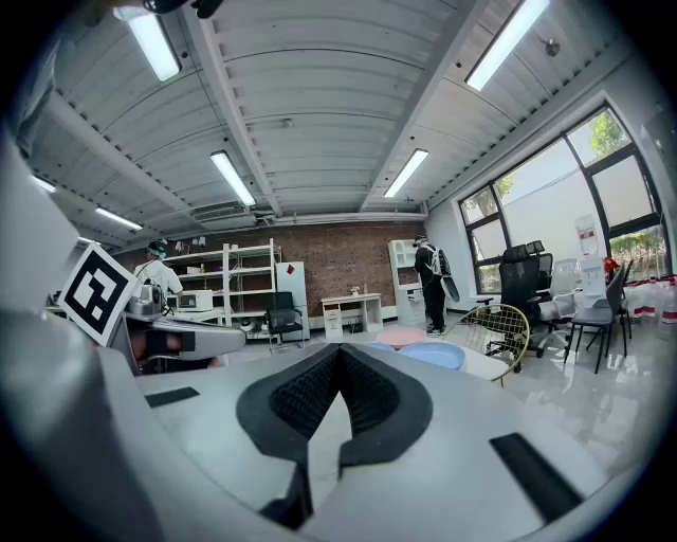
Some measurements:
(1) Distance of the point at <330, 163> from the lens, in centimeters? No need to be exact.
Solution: 223 centimeters
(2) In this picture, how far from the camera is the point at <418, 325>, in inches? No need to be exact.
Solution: 111 inches
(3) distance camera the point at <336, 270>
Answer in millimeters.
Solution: 3595 millimeters
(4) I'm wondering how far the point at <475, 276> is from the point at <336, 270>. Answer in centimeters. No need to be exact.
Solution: 304 centimeters
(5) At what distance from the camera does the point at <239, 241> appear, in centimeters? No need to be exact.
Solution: 339 centimeters
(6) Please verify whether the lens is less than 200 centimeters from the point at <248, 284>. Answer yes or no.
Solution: no
